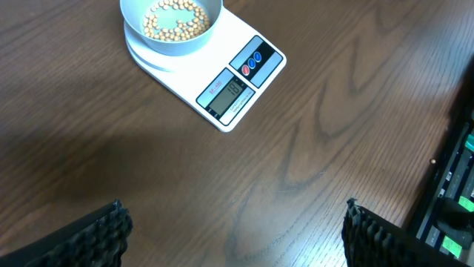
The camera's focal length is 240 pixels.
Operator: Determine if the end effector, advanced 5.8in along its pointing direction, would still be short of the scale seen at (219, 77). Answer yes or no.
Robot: Yes
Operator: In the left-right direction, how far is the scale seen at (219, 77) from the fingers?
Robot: Left: 1in
